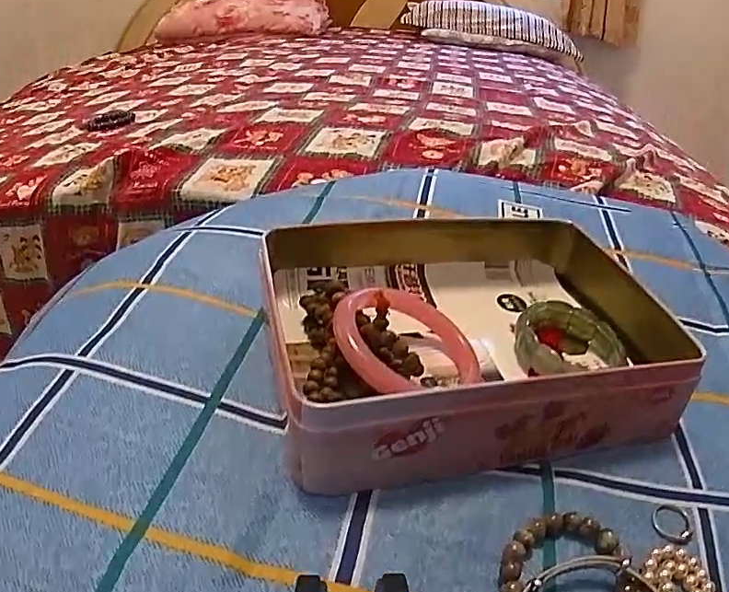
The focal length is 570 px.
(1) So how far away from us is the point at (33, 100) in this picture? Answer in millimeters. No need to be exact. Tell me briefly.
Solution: 1134 millimeters from the camera.
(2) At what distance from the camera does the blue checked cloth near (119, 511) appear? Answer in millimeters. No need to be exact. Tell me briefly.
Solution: Close to 189 millimeters.
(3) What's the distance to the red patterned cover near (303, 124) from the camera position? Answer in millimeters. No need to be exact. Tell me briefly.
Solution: The red patterned cover near (303, 124) sits about 668 millimeters away.
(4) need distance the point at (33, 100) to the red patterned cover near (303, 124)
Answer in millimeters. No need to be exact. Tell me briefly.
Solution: Somewhere around 885 millimeters.
